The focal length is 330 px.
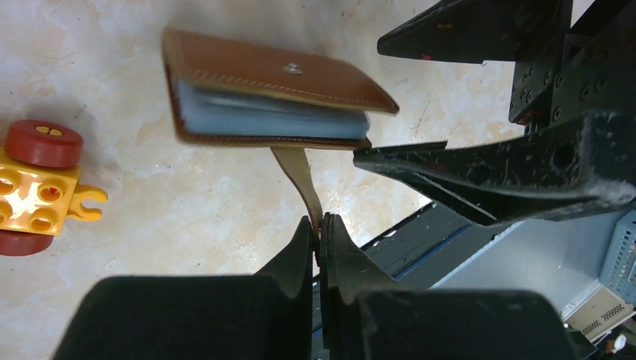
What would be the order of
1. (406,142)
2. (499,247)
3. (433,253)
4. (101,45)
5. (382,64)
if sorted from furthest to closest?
(499,247) → (433,253) → (406,142) → (382,64) → (101,45)

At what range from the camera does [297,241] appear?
0.108m

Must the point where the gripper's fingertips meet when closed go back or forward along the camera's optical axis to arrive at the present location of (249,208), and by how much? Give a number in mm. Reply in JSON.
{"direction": "forward", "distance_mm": 86}

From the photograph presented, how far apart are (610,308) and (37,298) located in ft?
10.911

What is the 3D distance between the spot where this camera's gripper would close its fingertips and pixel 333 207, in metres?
0.125

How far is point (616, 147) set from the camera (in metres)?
0.081

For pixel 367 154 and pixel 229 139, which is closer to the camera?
pixel 229 139

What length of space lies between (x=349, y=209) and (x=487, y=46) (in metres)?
0.161

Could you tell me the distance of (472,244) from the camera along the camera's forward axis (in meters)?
0.399

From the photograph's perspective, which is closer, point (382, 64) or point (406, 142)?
point (382, 64)

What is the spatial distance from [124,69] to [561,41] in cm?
20.5

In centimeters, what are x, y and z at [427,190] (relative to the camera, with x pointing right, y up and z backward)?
(5.7, -0.6, -17.7)

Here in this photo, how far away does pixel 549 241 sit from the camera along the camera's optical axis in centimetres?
51.6

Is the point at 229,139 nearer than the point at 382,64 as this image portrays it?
Yes

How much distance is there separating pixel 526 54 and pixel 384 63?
97 mm

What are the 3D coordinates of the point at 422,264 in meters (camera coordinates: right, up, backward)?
(0.111, -0.095, -0.363)

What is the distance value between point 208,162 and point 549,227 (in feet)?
1.705

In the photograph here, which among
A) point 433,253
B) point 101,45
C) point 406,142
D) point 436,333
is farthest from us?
point 433,253

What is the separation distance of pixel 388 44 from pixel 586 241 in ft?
2.132

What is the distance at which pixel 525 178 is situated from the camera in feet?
0.331

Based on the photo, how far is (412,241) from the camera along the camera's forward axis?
34.5 cm

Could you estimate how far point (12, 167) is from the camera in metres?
0.138

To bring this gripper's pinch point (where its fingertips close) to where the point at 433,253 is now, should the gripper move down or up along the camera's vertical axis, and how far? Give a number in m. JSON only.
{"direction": "down", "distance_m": 0.063}

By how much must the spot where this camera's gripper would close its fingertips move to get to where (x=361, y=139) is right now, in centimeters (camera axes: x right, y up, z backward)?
(2.0, 4.0, -2.1)

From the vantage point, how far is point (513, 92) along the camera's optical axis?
178 mm

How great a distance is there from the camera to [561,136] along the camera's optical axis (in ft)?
0.297

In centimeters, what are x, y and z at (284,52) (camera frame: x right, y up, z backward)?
(-2.0, 6.4, -16.3)
